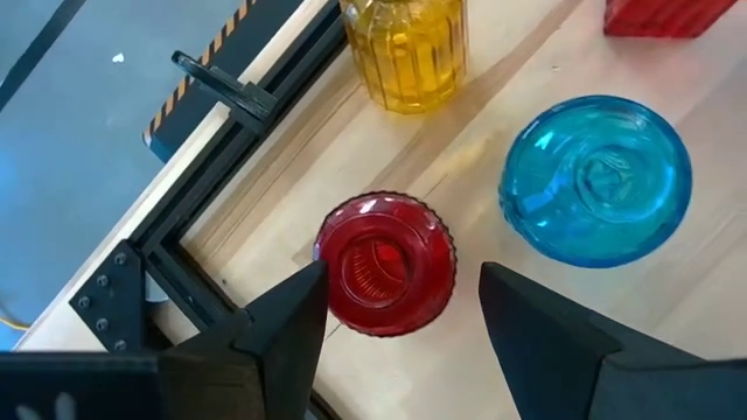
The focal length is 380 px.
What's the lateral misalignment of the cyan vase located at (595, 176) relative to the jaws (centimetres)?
right: 7.0 centimetres
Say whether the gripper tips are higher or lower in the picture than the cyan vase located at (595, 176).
lower
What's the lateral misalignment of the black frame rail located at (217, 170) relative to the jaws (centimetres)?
left: 11.5 centimetres
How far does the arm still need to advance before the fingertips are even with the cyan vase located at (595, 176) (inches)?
~1.5 inches
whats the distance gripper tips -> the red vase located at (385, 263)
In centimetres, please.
~1.0 centimetres
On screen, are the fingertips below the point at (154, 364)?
no
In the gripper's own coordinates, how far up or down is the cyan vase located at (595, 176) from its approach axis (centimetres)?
up: 2.1 centimetres
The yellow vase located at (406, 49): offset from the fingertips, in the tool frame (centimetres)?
right: 0.3 centimetres; up: 6.6 centimetres; forward: 8.2 centimetres
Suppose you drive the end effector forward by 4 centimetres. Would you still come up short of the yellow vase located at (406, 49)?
yes
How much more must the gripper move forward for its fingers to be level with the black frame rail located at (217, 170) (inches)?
~5.8 inches
